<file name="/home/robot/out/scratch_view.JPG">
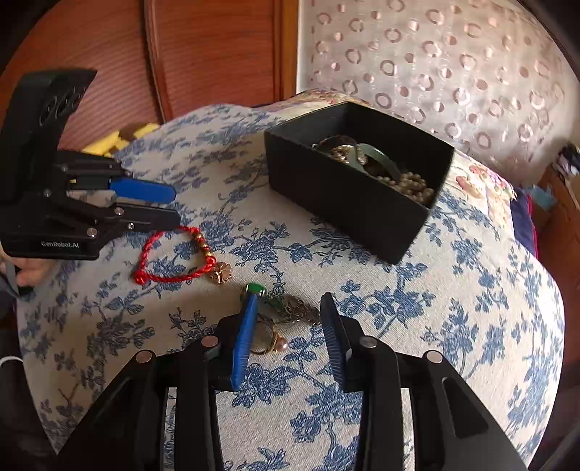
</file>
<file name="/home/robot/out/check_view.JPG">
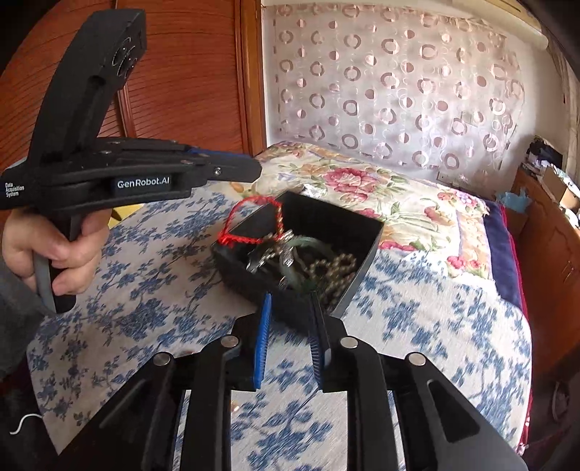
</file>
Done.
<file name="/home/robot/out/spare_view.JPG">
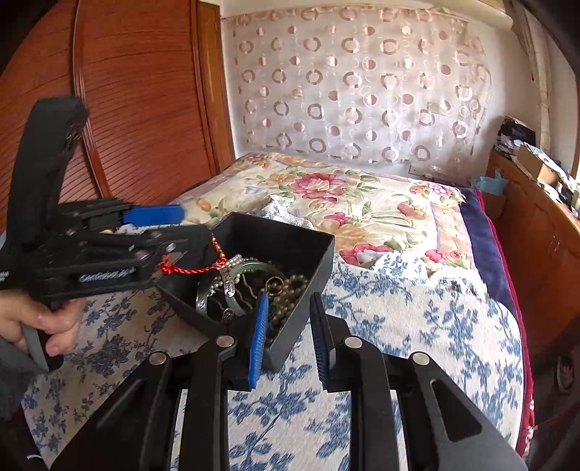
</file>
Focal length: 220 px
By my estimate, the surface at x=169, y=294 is 166 millimeters from the camera.
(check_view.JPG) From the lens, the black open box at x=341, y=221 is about 243 millimeters away.
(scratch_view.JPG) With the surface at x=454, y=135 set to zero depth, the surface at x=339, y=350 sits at -1228 millimeters.
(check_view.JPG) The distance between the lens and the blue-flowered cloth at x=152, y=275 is 248 millimeters.
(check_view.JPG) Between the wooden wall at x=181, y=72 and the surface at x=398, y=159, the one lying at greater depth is the surface at x=398, y=159.
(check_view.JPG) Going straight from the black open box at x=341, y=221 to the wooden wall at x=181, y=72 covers 1024 millimeters.
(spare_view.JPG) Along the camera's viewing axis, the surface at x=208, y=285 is 220 millimeters out.
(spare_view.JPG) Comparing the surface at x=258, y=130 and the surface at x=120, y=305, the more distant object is the surface at x=258, y=130.
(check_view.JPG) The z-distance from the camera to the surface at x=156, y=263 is 264 millimeters.
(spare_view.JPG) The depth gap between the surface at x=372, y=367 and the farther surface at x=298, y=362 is 109 millimeters.
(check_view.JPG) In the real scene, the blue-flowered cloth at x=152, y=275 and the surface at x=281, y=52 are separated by 2251 millimeters, point to point.
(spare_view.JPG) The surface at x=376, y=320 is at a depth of 196 millimeters.
